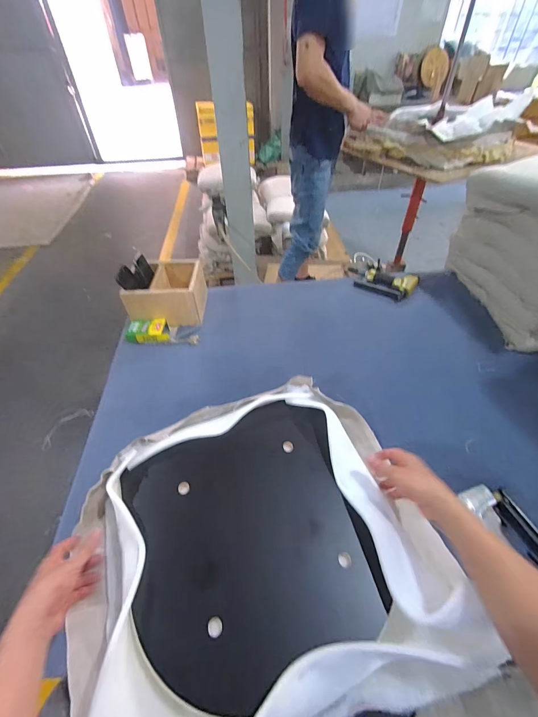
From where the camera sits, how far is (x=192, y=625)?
0.463 metres

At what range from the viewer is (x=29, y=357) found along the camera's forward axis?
2.035 metres

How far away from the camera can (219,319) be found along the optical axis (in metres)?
1.016

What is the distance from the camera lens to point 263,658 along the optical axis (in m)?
0.444

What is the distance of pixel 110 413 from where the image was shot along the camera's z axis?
779mm

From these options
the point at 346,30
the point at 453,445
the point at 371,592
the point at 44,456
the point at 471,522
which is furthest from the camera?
the point at 44,456

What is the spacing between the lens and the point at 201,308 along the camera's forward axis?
101.2 cm

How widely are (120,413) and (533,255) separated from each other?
1114mm

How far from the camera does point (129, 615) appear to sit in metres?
0.462

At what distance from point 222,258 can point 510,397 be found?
2.007 metres

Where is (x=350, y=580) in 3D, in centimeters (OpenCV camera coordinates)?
(12.8, 35.0, 49.6)

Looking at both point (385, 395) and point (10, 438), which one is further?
point (10, 438)

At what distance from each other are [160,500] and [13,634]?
0.242 metres

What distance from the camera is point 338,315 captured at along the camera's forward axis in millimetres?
1059

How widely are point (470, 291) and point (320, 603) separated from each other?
1039mm

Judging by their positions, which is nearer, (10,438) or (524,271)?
(524,271)

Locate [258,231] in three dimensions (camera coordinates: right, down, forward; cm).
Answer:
(-8.3, -100.7, 250.1)

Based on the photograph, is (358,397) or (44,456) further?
(44,456)

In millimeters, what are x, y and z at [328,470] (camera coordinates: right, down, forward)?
(116, 217, 612)

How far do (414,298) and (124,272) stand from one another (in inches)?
37.47

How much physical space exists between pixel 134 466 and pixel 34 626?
259mm

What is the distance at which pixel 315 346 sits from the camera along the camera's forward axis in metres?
0.937

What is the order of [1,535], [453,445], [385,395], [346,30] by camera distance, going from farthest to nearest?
1. [1,535]
2. [346,30]
3. [385,395]
4. [453,445]
